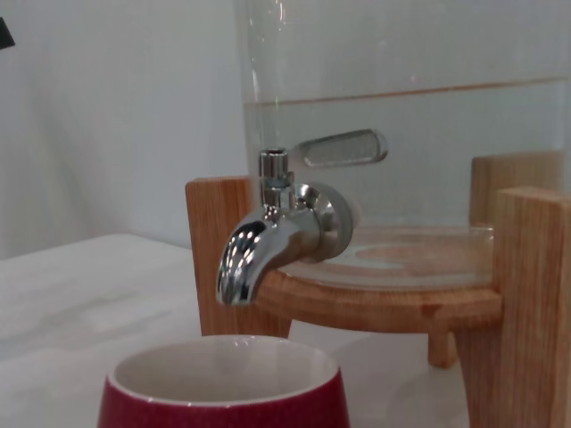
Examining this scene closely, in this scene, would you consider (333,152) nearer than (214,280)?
Yes

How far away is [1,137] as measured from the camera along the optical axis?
0.992m

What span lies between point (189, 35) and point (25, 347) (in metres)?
0.343

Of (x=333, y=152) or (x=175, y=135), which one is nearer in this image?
(x=333, y=152)

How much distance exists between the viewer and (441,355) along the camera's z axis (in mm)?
355

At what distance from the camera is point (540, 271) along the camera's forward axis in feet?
0.621

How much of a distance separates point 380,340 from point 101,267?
372 millimetres

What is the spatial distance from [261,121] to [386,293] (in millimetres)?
89

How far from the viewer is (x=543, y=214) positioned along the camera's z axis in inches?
7.28

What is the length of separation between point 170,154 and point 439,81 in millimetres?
489

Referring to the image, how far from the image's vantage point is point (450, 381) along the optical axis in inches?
13.38

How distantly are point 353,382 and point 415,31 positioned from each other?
226mm

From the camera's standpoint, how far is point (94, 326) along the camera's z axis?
0.464 meters

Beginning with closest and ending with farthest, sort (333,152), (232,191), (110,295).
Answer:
(333,152) → (232,191) → (110,295)

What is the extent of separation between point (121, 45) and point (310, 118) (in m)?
0.527

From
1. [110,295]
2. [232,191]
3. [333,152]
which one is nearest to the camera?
[333,152]

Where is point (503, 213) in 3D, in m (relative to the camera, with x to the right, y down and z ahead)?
(0.078, -0.001, 0.201)

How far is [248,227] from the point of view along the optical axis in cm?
19.7

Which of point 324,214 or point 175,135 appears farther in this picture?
point 175,135

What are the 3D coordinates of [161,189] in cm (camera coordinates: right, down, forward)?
(-16.5, -3.4, 68.4)

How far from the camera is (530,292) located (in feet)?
0.639

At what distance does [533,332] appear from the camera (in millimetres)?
196

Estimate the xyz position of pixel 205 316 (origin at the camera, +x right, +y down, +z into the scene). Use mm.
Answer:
(-46, 54, 291)
